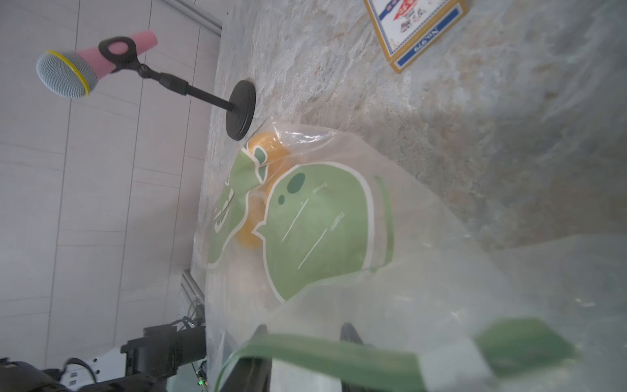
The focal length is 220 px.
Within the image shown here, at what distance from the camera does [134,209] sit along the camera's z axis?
63.7 centimetres

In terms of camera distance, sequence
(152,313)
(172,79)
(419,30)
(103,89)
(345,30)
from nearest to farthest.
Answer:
(419,30), (345,30), (172,79), (103,89), (152,313)

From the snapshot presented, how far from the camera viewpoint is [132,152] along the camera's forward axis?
0.620 metres

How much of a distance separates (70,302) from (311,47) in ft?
2.684

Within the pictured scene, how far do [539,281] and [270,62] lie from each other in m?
0.444

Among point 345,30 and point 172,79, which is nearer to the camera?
point 345,30

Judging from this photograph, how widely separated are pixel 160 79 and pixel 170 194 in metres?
0.395

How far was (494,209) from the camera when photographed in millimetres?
149

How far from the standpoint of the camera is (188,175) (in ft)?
2.325

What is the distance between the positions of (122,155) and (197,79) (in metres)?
0.303

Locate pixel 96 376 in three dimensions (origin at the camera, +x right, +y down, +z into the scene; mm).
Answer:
(-338, 256, 354)

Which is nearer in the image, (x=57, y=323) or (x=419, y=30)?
(x=419, y=30)

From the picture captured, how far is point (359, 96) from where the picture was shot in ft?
0.797

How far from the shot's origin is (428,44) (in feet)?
0.614

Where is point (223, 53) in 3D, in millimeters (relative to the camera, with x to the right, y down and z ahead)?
(-225, -399, 610)

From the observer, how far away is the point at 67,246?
1.853ft

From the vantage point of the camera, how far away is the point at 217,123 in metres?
0.600

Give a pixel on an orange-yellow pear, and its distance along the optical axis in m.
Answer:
(270,144), 0.341 m
